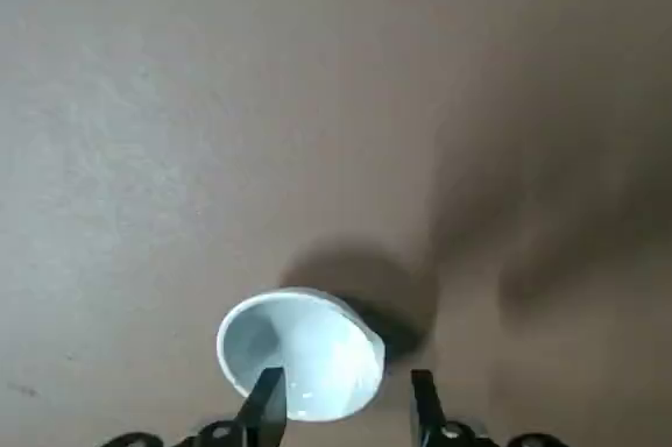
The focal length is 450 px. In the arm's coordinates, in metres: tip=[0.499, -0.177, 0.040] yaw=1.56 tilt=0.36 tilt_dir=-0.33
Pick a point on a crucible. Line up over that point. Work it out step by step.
Crucible: at (331, 357)
Spot straight below the gripper: (357, 352)
Error right in the picture ≈ -0.012 m
Error up in the picture ≈ -0.010 m
Picture right, in the arm's axes = (cos(yaw), sin(yaw)) = (cos(1.56), sin(1.56)) = (0.011, 1.000)
Picture up, in the arm's axes = (-sin(yaw), cos(yaw)) = (-1.000, 0.011)
Move = error right × picture right + error up × picture up = -0.012 × (0.011, 1.000) + (-0.010) × (-1.000, 0.011) = (0.010, -0.012) m
New position = tip + move = (0.499, -0.177) + (0.010, -0.012) = (0.509, -0.189) m
Length of the move = √(0.010² + (-0.012)²) = 0.016 m
Lined up already (within 0.02 m)? 0.016 < 0.02, so yes
